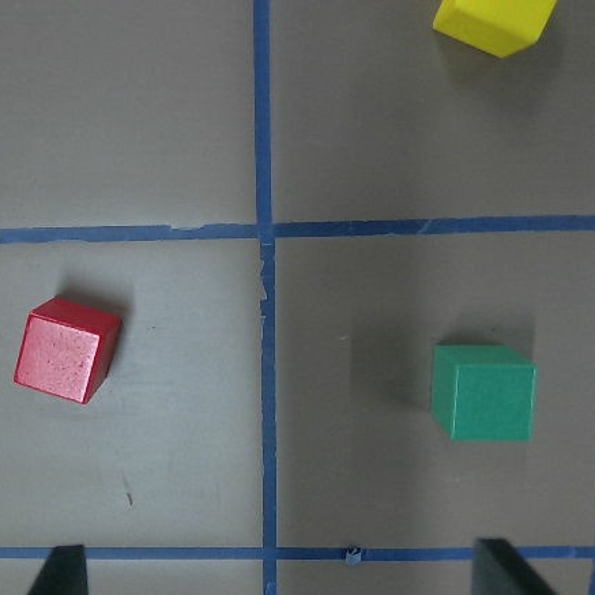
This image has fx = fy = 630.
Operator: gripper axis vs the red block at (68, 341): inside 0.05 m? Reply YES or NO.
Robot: NO
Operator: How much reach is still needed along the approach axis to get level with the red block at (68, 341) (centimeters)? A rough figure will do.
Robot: around 23 cm
